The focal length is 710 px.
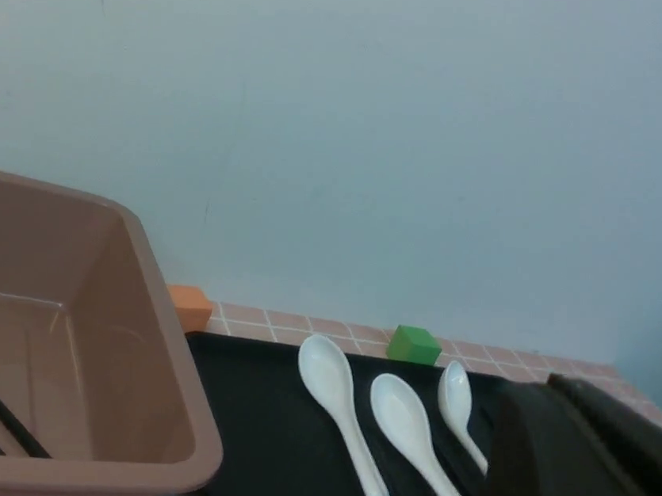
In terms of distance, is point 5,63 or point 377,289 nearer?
point 5,63

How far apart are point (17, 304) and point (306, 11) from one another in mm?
330

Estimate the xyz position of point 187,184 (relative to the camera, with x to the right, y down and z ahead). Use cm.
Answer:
(-12.5, -5.6, 61.7)

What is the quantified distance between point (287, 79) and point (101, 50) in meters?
0.15

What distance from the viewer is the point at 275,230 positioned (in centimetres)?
67.8

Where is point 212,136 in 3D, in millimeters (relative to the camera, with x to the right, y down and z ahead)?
(-101, -95, 605)

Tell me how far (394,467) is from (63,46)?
0.43 m

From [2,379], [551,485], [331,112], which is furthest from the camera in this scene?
[331,112]

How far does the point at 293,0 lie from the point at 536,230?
39.2 cm

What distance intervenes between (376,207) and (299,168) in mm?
99

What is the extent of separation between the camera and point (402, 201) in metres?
0.72

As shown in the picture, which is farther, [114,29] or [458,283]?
[458,283]

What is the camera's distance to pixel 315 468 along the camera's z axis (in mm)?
552

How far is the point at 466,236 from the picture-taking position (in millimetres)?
777

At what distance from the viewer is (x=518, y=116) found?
28.41 inches

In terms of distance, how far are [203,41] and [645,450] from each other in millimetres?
522

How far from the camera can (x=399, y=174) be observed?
2.297ft

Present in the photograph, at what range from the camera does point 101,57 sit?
0.54 meters

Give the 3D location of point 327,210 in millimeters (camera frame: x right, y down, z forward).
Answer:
(-3, -36, 690)

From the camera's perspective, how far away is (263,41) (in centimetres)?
58.1

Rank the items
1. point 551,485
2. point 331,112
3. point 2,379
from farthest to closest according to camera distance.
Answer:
point 331,112 → point 2,379 → point 551,485

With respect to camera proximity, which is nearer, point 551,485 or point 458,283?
point 551,485

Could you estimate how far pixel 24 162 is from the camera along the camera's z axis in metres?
0.55
